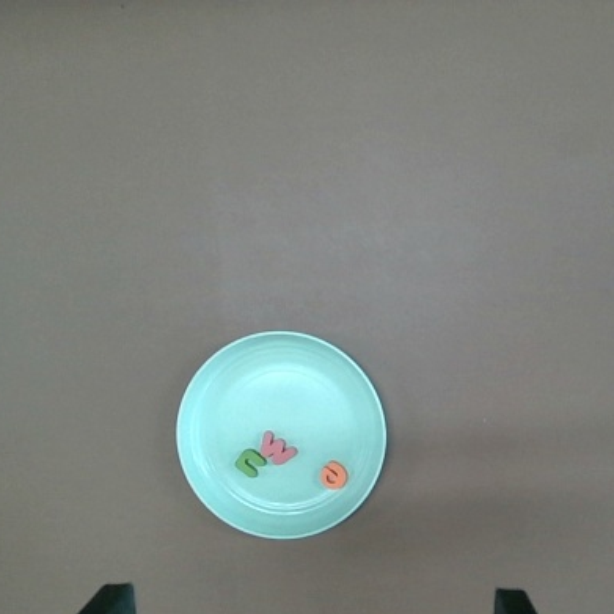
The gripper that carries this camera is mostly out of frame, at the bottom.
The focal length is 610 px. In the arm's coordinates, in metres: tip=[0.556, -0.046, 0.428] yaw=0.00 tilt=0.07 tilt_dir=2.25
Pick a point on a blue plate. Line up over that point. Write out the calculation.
Blue plate: pixel (281, 435)
Where the gripper would land: (365, 415)
Error right in the picture ≈ -0.082 m
Error up in the picture ≈ -0.020 m
Picture right, in the arm's axes = (cos(yaw), sin(yaw)) = (cos(0.00), sin(0.00)) = (1.000, 0.000)
Picture up, in the arm's axes = (-sin(yaw), cos(yaw)) = (0.000, 1.000)
Move = error right × picture right + error up × picture up = -0.082 × (1.000, 0.000) + (-0.020) × (0.000, 1.000) = (-0.082, -0.020) m
Goal = tip + move = (0.556, -0.046) + (-0.082, -0.020) = (0.474, -0.066) m
Distance to move = √((-0.082)² + (-0.020)²) = 0.084 m
Already lined up (within 0.02 m)? 0.084 ≥ 0.02, so no
